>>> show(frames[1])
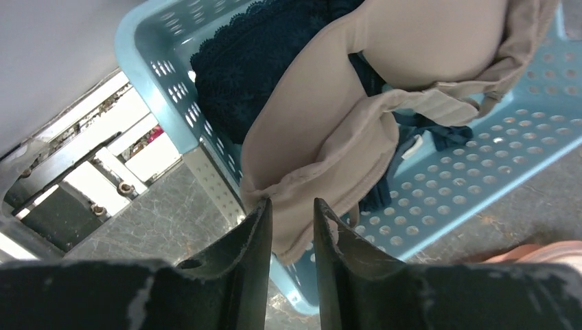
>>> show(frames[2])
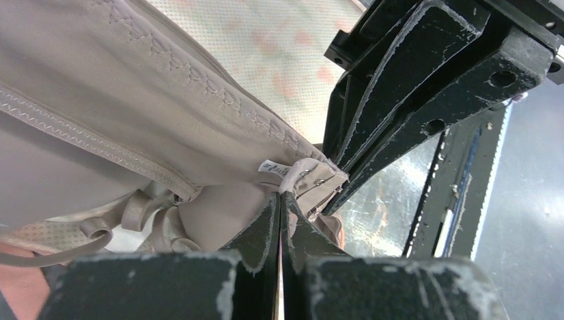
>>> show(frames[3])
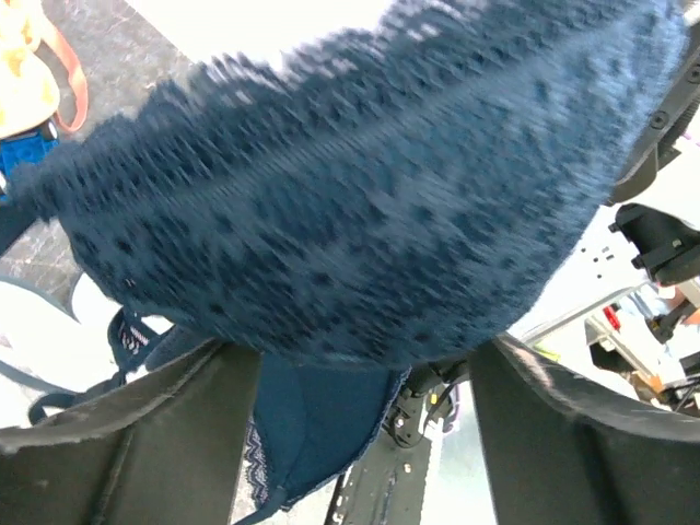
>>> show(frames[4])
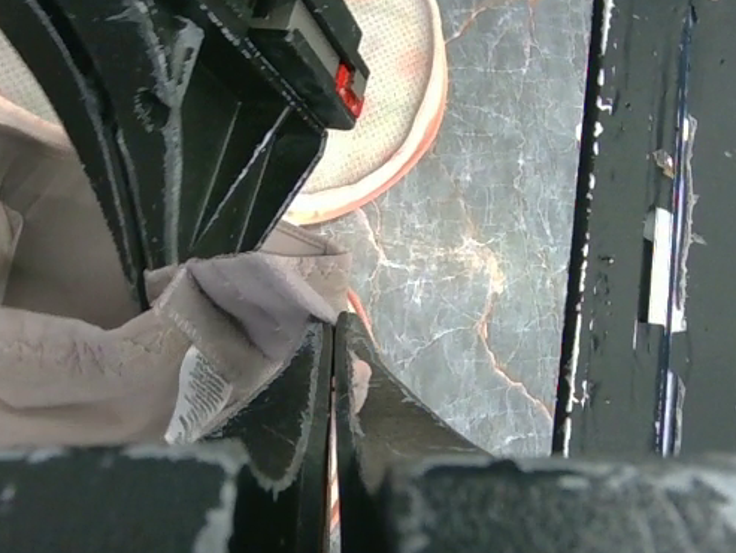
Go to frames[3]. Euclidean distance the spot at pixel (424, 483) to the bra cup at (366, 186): 584 millimeters
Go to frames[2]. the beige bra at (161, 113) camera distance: 132 millimeters
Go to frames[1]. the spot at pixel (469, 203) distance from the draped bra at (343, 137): 120 millimeters
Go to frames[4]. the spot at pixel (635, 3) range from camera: 405 millimeters
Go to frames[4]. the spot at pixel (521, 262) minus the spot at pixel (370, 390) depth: 258 millimeters
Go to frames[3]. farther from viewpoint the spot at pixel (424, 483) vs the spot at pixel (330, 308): the spot at pixel (424, 483)
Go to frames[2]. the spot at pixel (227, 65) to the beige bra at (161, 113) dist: 143 millimeters
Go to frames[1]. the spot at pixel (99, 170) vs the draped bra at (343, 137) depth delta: 56 millimeters
